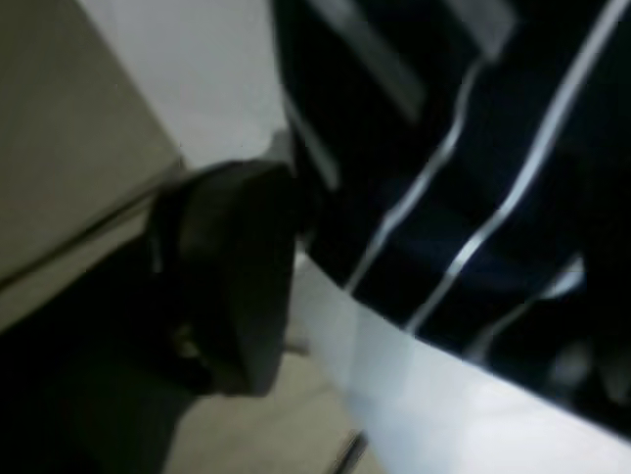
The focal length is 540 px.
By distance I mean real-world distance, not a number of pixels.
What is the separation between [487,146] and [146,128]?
1.135 m

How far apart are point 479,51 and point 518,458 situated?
142mm

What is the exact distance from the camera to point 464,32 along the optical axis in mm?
145

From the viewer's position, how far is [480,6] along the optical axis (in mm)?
141

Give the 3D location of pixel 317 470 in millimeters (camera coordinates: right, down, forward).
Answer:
(9, 531, 1234)

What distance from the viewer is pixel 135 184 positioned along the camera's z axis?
4.093 feet

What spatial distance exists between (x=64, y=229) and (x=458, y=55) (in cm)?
136.6

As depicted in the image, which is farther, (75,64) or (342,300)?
(75,64)

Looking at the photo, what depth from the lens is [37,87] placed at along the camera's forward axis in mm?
1291

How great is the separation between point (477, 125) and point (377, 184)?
0.112ft

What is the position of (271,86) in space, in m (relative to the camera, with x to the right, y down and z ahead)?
(-0.013, -0.049, 0.182)

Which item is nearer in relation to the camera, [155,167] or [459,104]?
[459,104]

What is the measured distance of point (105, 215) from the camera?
1311 mm

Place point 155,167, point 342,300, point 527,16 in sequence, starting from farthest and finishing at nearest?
point 155,167 > point 342,300 > point 527,16

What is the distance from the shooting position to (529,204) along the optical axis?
0.146 metres

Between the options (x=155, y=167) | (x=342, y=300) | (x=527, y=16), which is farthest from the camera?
(x=155, y=167)

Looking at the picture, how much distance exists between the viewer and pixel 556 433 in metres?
0.175

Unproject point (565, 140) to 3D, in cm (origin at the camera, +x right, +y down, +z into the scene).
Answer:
(6.9, -2.7, 13.9)

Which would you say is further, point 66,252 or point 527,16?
point 66,252

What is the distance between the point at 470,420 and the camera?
188mm

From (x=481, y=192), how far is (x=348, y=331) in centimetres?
7.6

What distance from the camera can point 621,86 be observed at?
0.130 m

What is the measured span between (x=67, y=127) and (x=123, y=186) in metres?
0.173
